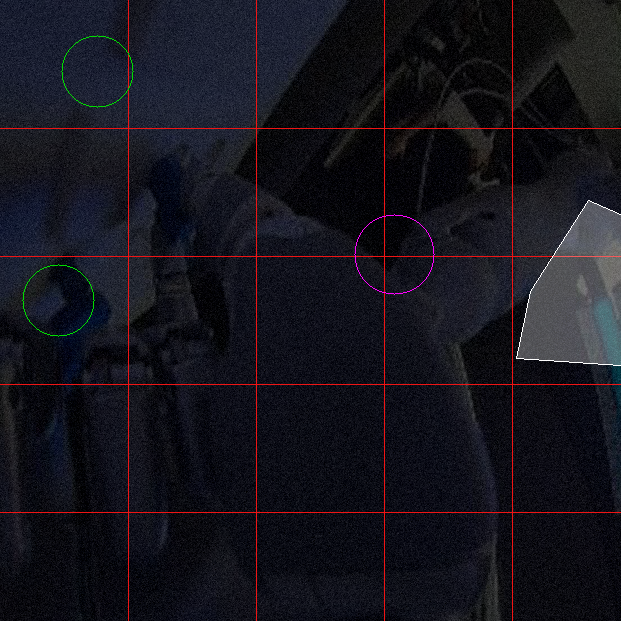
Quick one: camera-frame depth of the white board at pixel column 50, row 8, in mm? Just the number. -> 38
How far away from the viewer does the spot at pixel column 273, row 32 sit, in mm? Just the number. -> 122
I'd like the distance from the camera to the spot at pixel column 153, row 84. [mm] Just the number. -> 84
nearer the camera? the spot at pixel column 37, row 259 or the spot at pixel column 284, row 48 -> spot at pixel column 37, row 259
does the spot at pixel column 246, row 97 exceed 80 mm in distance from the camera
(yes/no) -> yes
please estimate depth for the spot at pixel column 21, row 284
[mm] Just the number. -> 86
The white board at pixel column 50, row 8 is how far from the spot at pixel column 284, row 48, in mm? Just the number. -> 130
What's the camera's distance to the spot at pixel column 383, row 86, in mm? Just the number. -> 1333
